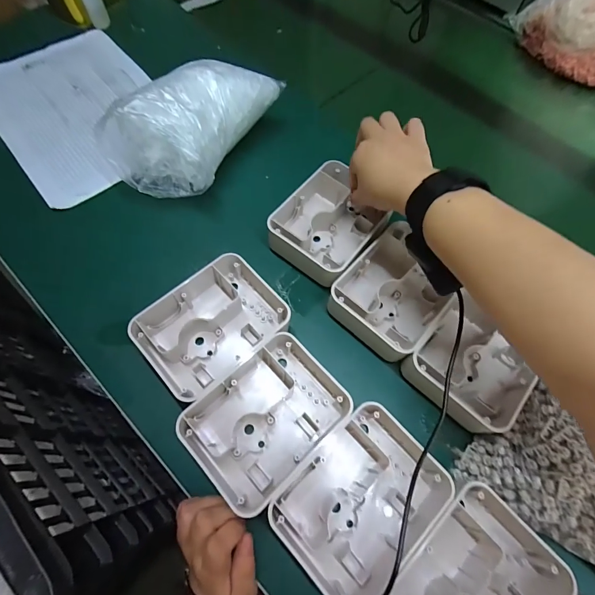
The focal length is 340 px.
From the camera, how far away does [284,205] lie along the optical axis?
371 millimetres

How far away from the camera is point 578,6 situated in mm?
517

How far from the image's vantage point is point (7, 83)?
0.475 metres

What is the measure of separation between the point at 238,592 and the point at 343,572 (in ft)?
0.276

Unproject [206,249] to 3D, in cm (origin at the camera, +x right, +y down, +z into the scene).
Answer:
(-11.0, -5.8, 41.0)

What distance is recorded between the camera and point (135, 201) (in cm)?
42.4

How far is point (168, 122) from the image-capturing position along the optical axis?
1.127 feet

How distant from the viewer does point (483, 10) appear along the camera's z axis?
2.019ft

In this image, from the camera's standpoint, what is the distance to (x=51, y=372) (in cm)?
51.6

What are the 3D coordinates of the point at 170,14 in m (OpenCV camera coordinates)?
(-0.210, -0.467, 0.558)

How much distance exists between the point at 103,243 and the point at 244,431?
0.903 feet

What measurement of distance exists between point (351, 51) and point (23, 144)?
1.698 feet

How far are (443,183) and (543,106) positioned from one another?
1.814 ft

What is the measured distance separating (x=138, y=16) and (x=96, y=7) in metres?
0.062

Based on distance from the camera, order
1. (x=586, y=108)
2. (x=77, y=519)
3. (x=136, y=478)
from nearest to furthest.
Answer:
(x=77, y=519) → (x=136, y=478) → (x=586, y=108)

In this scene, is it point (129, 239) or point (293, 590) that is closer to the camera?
point (293, 590)

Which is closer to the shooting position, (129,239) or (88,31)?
(129,239)

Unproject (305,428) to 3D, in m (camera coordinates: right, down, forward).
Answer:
(0.007, 0.121, 0.311)

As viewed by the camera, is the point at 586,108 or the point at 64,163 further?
the point at 586,108

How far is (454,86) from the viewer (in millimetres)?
552

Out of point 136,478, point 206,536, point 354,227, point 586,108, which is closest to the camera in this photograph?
point 206,536

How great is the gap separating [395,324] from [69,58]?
605 mm

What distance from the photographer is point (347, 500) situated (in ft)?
0.965
